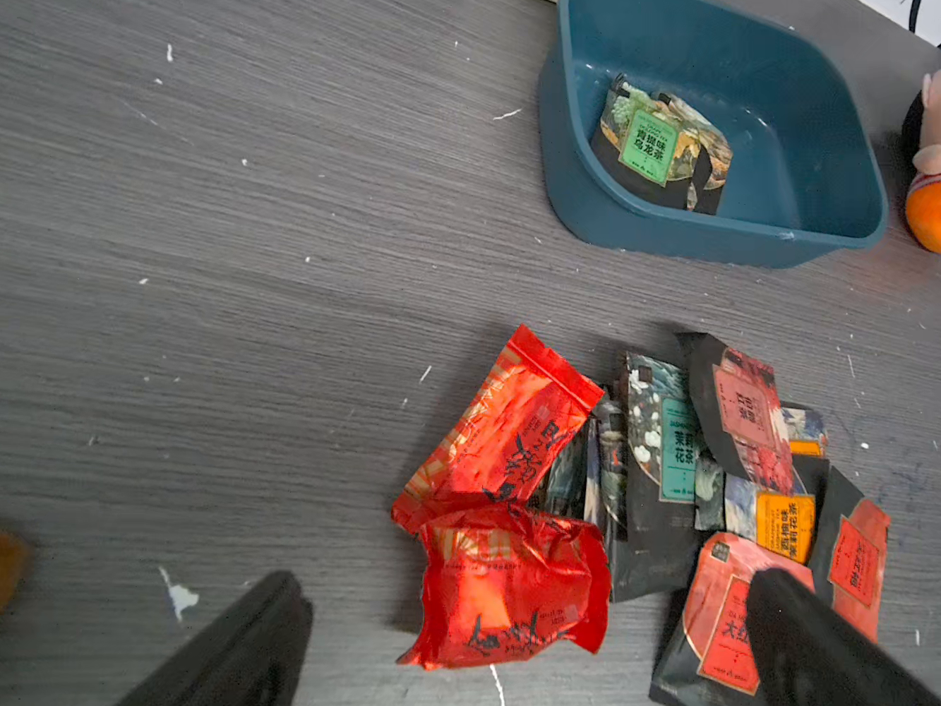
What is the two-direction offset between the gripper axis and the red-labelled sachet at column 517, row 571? It's 0.1 cm right and 8.7 cm down in the gripper's frame.
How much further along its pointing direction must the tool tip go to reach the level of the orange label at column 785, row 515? Approx. 13.6 cm.
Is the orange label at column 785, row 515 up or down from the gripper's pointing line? To aim directly at the orange label at column 785, row 515, the end effector must shift, in its own frame, down.
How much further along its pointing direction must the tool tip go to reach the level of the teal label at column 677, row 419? Approx. 14.3 cm.
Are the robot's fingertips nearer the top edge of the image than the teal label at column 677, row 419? No.
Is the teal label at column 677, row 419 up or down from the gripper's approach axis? In the gripper frame, pointing straight at the teal label at column 677, row 419 requires the gripper to move down.
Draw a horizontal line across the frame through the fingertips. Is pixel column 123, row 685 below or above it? In the frame, pixel column 123, row 685 is below the fingertips.
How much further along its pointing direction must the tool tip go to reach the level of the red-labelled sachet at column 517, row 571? Approx. 7.5 cm.
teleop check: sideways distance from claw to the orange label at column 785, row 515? That's 15.5 cm right.
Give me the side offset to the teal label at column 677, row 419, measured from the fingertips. 8.7 cm right, roughly.
